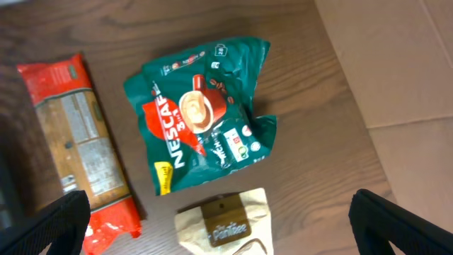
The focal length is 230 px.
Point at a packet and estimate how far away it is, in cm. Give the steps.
Position in the image: (57, 81)
Opposite edges: (50, 64), (114, 239)
Size in the image = sqrt((114 - 50)^2 + (239 - 64)^2) = 186 px
Physical size: about 28.7 cm
Distance from the camera = focal length * physical size / size in the image = 230 * 28.7 / 186 = 35.5 cm
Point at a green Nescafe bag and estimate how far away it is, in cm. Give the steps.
Position in the image: (191, 91)
Opposite edges: (191, 49), (229, 173)
Size in the image = sqrt((229 - 191)^2 + (173 - 49)^2) = 130 px
Physical size: about 18.2 cm
Distance from the camera = focal length * physical size / size in the image = 230 * 18.2 / 130 = 32.2 cm
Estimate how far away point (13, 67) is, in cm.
37.8
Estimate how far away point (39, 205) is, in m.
0.359
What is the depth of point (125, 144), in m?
0.382
